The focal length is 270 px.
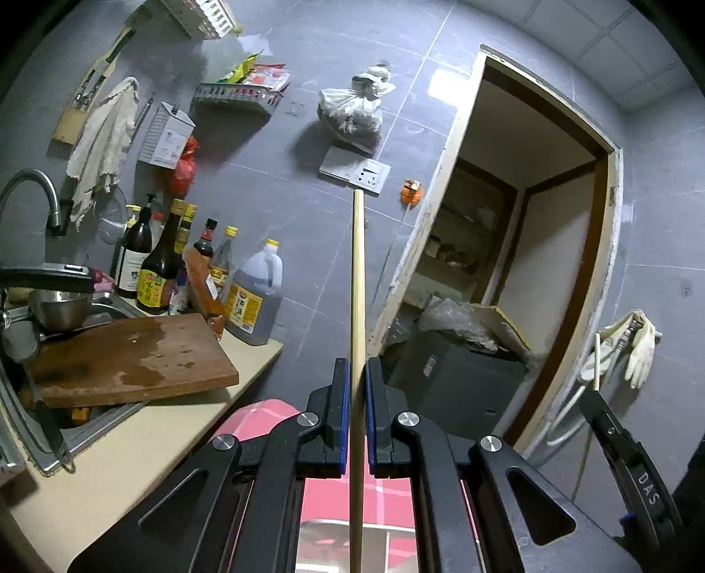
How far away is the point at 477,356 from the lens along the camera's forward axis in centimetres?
110.9

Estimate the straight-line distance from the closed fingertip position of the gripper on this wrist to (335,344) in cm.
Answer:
60.8

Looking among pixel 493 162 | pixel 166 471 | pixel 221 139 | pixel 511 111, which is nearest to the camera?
pixel 166 471

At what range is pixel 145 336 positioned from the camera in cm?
37.9

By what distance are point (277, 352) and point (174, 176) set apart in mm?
589

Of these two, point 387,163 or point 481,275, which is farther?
point 481,275

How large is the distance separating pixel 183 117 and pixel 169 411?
723 mm

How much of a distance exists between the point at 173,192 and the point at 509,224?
84.03 inches

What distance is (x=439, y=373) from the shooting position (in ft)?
3.626

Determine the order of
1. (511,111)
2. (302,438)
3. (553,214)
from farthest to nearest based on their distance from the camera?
(553,214)
(511,111)
(302,438)

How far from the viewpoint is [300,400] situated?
752mm

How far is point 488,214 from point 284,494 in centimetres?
226.4

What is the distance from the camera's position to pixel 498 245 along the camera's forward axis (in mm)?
1860

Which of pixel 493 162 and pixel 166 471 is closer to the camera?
pixel 166 471

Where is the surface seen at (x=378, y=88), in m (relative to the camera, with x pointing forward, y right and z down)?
(0.558, 0.064, -0.552)

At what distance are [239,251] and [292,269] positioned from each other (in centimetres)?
16.6

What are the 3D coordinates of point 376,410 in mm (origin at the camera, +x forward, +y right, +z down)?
(80, 7, 36)

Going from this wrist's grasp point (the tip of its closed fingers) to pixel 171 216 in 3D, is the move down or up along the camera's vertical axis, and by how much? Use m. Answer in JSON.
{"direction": "up", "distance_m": 0.221}

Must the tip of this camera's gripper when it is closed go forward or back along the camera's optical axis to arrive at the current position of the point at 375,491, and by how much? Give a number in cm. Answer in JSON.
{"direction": "forward", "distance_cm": 16.9}

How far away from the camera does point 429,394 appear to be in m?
1.115

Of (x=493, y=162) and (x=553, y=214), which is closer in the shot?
(x=553, y=214)

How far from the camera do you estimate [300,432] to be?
0.226ft

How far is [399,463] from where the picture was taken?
61 mm

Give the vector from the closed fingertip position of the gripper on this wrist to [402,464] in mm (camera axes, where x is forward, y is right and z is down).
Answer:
(-69, 13, 9)

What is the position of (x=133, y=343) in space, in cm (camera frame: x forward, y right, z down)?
(34.5, -37.9, 7.8)

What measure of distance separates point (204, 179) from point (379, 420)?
0.851 metres

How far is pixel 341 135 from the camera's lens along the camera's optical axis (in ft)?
1.961
